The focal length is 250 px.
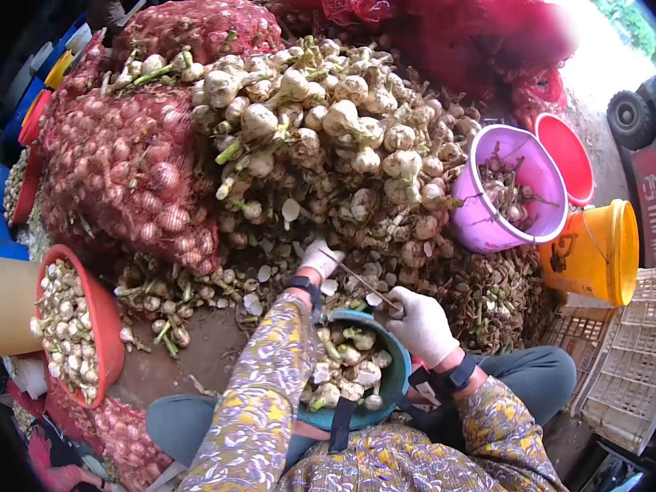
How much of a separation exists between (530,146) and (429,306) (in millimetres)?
489

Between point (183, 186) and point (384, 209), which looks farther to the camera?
point (384, 209)

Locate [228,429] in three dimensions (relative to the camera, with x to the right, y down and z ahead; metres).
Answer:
(-0.103, 0.183, 0.189)

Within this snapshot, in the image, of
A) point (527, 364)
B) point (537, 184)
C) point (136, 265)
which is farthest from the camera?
point (136, 265)

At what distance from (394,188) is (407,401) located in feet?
1.429

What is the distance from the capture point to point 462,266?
56.0 cm

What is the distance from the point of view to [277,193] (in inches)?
19.20

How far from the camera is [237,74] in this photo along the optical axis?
0.302 metres

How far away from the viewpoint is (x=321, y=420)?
1.633 ft

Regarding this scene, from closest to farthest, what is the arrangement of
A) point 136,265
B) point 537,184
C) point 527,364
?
point 527,364 < point 537,184 < point 136,265

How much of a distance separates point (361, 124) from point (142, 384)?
1029 millimetres

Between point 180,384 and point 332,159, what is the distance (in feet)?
2.590

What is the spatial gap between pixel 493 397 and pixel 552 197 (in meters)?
0.459

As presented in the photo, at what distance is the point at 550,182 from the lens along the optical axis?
15.42 inches

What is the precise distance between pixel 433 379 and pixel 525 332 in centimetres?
51.6

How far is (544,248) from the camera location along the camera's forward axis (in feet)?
1.767

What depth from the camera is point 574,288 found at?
449 mm

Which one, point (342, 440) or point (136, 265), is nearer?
point (342, 440)

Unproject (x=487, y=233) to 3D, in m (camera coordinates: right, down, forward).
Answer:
(0.335, -0.028, 0.454)

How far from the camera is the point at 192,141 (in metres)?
0.374

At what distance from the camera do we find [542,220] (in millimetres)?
414

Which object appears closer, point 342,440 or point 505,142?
point 342,440

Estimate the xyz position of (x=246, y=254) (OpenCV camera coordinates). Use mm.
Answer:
(-211, 23, 627)
